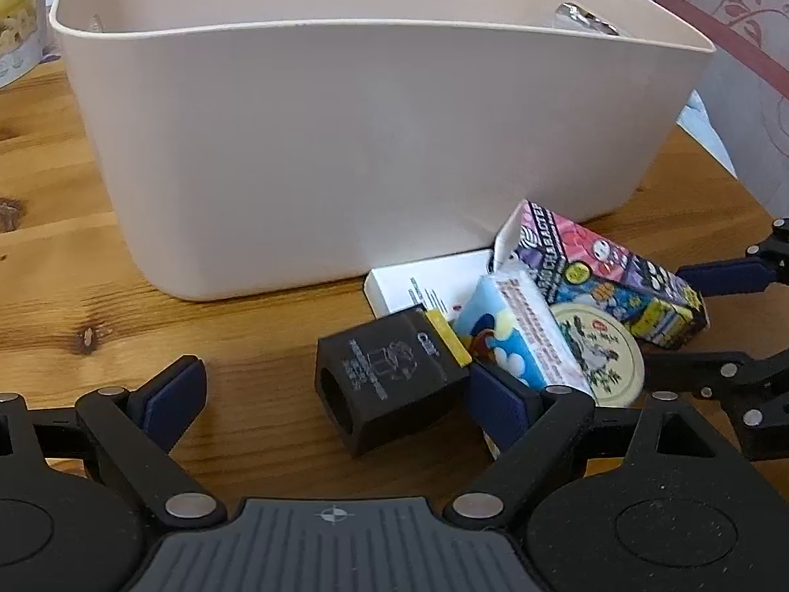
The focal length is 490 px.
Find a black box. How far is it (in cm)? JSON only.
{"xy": [389, 382], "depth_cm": 14.4}
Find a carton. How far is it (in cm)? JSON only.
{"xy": [604, 277], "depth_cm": 17.5}
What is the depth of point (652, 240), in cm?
24.8
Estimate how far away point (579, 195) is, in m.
0.210
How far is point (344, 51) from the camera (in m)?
0.115
